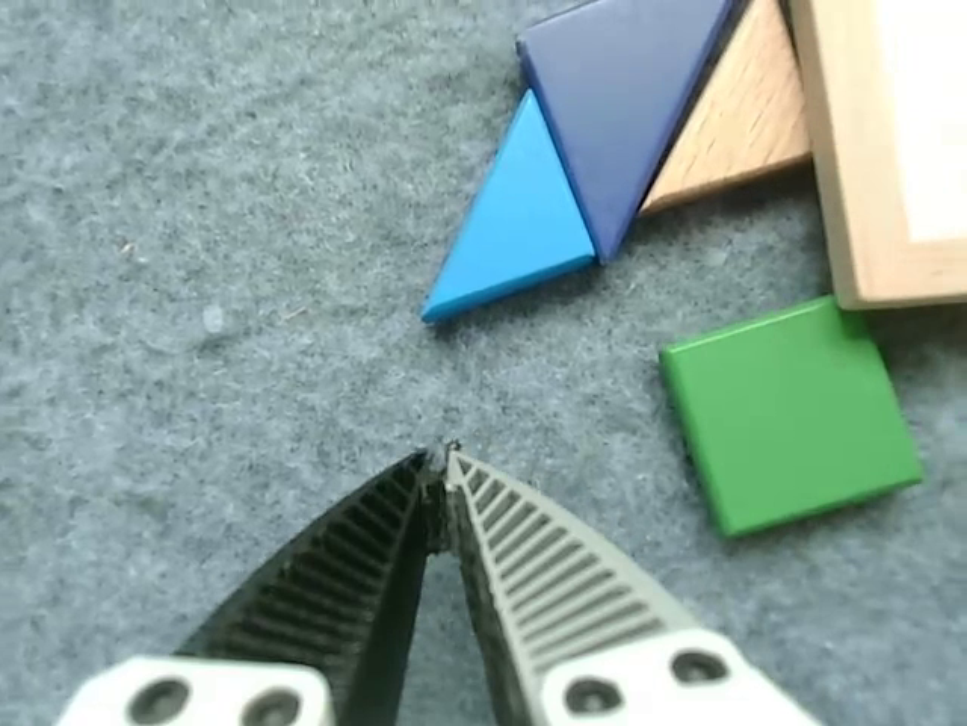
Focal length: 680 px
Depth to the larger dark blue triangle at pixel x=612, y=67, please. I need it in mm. 125 mm
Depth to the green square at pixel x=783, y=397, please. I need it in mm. 118 mm
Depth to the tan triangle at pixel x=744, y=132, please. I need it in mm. 123 mm
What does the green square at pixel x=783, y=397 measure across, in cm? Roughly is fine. 4 cm
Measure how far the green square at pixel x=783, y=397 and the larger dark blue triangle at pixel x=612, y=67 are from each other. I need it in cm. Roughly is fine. 7 cm
